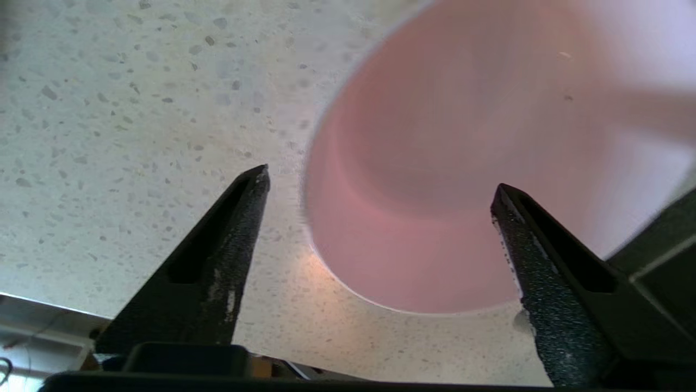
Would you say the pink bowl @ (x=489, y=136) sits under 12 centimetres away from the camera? no
